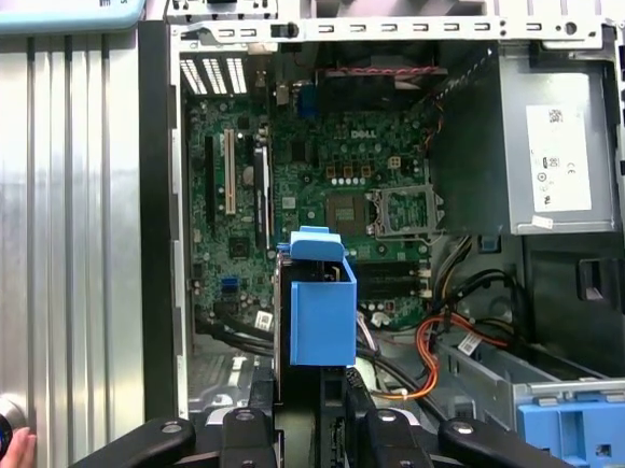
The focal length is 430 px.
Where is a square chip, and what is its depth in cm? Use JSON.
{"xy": [345, 209], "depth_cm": 44.1}
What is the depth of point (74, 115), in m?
0.455
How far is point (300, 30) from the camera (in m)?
0.292
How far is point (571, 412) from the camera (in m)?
0.289
